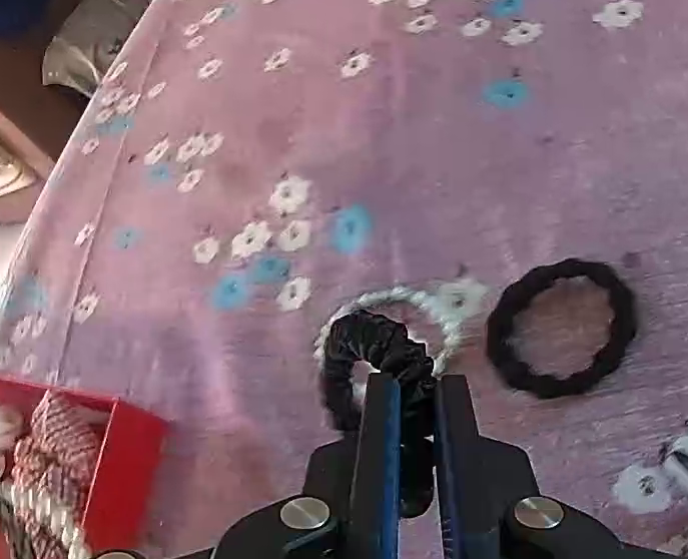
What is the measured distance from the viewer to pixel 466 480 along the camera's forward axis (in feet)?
0.30

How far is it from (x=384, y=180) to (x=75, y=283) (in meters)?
0.26

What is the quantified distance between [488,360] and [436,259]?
0.06 meters

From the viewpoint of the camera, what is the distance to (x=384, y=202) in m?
0.30

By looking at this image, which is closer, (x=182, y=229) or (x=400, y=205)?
(x=400, y=205)

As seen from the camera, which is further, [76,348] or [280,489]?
[76,348]

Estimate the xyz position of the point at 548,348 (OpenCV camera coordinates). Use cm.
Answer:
(7.7, 2.7, 22.3)

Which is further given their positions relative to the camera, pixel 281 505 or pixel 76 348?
pixel 76 348

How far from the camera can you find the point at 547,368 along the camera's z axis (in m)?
0.22

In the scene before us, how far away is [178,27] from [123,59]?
76 millimetres

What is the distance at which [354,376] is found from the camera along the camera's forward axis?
0.16 metres

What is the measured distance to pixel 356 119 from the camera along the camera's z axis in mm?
346

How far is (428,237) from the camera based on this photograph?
28.0 cm

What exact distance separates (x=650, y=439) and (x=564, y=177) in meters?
0.12

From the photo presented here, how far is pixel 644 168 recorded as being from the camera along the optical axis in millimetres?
234

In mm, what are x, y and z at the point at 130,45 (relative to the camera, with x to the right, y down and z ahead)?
(-239, -249, 611)

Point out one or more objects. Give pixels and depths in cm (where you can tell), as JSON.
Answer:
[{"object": "plain black hair tie", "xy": [563, 332]}, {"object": "pearl bracelet", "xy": [387, 300]}, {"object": "black ruffled scrunchie", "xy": [363, 347], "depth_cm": 14.5}]

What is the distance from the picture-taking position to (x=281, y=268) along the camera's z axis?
0.32 m
